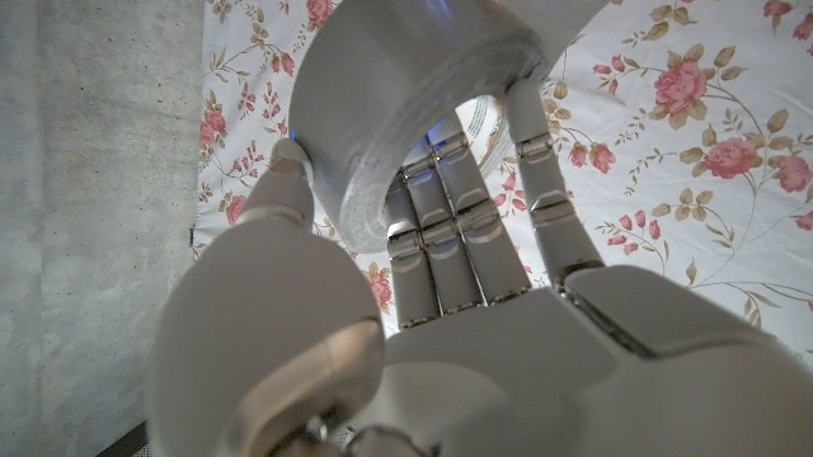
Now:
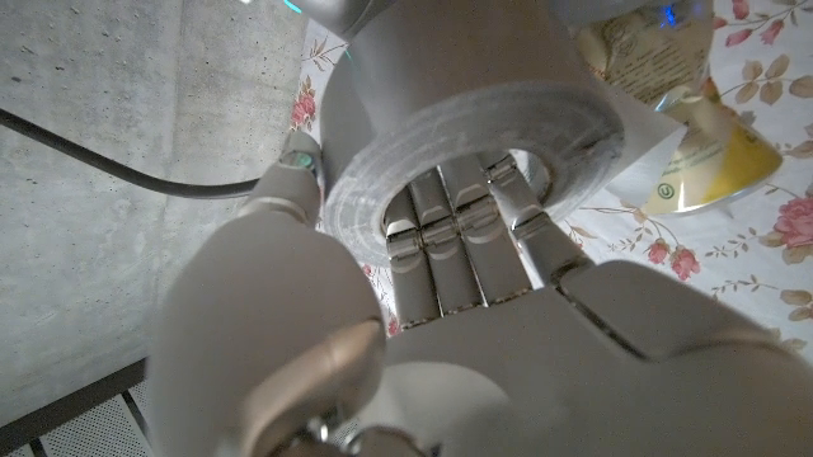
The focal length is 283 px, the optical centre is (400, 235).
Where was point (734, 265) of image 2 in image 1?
[639, 145]
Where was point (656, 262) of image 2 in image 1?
[580, 165]
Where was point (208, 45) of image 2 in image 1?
[81, 68]
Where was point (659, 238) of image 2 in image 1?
[576, 141]
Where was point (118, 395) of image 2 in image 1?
out of view
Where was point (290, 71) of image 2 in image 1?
[193, 100]
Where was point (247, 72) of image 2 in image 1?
[138, 100]
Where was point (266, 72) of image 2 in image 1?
[163, 100]
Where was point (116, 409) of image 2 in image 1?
out of view
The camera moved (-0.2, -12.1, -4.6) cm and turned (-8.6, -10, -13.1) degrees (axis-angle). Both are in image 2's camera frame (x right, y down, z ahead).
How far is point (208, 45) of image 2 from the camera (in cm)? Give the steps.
Match in image 1: (81, 68)
Lens distortion: small, but non-square pixels can throw off triangulation
Depth by eye ~ 64.1 cm
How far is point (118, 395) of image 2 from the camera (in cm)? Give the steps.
Match in image 1: out of view, so can't triangulate
Depth by eye ~ 94.5 cm
